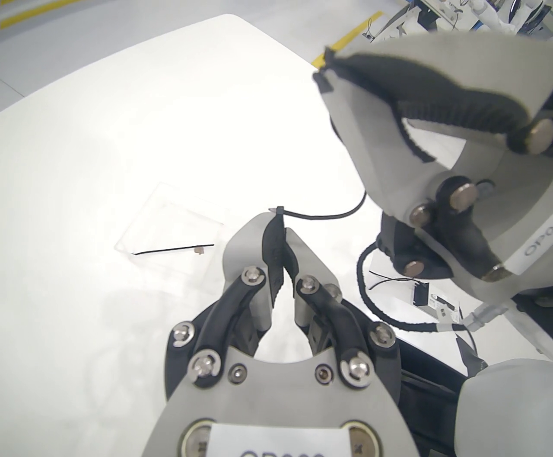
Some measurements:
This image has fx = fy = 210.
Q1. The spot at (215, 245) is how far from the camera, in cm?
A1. 28.0 cm

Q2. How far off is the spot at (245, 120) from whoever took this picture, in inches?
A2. 15.2 in

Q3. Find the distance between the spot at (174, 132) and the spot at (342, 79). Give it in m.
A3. 0.358 m

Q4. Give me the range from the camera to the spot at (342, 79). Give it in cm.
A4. 4.4 cm

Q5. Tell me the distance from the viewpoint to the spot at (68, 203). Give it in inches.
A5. 9.3 in

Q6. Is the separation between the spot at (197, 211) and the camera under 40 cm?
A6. Yes

